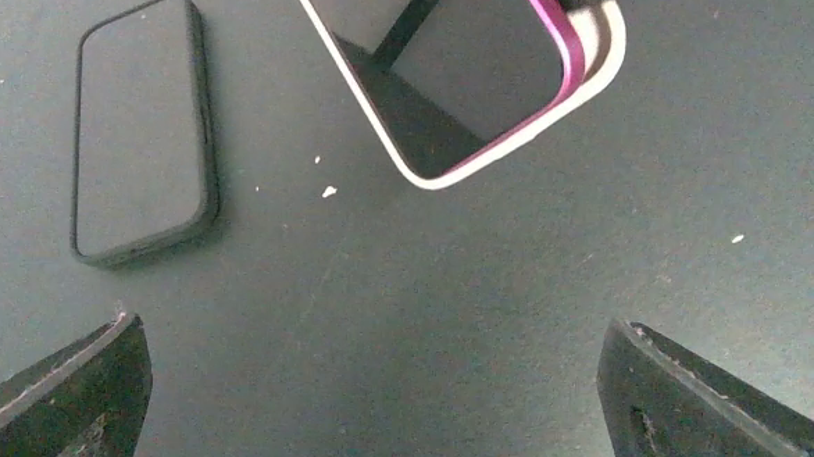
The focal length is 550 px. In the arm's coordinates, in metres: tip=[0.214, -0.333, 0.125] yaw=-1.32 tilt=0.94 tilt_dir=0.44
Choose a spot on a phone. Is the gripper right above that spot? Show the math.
Phone: at (145, 184)
Where the gripper would land: (458, 396)
Gap right in the picture ≈ -0.143 m
Gap up in the picture ≈ 0.096 m
Picture right, in the arm's axes = (cos(yaw), sin(yaw)) = (cos(-1.32), sin(-1.32)) = (0.248, -0.969)
Picture up, in the arm's axes = (-sin(yaw), cos(yaw)) = (0.969, 0.248)
Move = gap right * picture right + gap up * picture up = -0.143 * (0.248, -0.969) + 0.096 * (0.969, 0.248) = (0.058, 0.162) m
New position = tip + move = (0.214, -0.333) + (0.058, 0.162) = (0.272, -0.171) m
Distance to move = sqrt(0.058^2 + 0.162^2) = 0.172 m
Lined up (within 0.02 m)? 0.172 >= 0.02, so no
